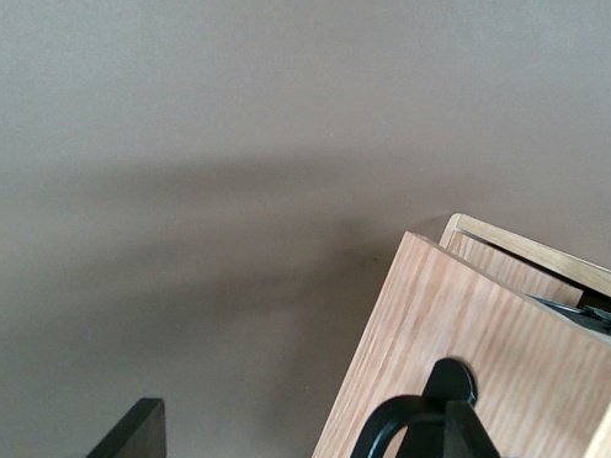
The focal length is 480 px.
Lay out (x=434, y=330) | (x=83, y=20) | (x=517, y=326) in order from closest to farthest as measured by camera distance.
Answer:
(x=517, y=326), (x=434, y=330), (x=83, y=20)

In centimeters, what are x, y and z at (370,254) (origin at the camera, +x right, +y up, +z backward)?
(6.3, -2.4, -46.0)

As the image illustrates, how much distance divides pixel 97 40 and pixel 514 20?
0.361 metres

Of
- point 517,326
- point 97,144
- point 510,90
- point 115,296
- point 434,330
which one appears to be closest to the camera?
point 517,326

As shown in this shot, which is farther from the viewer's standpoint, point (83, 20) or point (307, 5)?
point (307, 5)

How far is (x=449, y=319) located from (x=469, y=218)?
22.7 centimetres

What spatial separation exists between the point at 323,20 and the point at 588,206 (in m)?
0.375

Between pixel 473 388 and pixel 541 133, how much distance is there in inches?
14.32

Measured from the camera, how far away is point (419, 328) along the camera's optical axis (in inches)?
10.20

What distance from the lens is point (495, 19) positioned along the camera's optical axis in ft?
1.416

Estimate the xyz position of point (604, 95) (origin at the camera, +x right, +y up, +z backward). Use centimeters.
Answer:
(32.4, 14.5, -49.5)

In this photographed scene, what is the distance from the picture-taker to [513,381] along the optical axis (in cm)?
19.8

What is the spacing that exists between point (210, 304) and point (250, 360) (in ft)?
0.232

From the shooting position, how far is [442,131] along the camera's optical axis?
1.467ft

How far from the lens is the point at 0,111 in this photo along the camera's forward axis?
0.339m

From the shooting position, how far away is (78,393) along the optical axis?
1.353 ft

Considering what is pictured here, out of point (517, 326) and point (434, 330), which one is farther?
point (434, 330)

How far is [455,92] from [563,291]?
209 millimetres

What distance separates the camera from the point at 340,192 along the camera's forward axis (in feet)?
1.418

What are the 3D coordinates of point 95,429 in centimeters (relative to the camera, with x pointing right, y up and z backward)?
(-18.2, -17.4, -42.5)

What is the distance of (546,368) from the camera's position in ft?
0.608

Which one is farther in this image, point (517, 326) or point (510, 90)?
point (510, 90)

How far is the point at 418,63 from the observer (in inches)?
16.56
